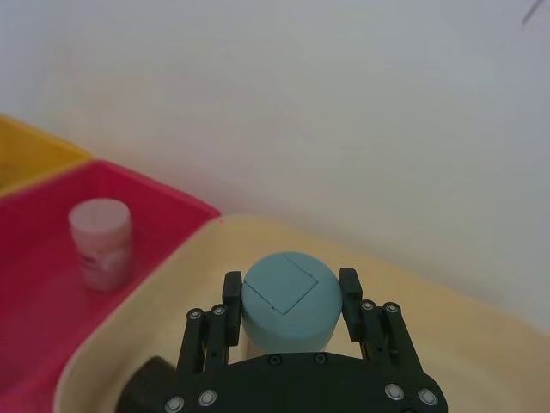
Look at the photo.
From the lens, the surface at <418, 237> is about 36.4 cm away.
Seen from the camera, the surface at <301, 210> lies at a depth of 41.4 cm.
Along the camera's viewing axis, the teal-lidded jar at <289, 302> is 15.6 cm out.
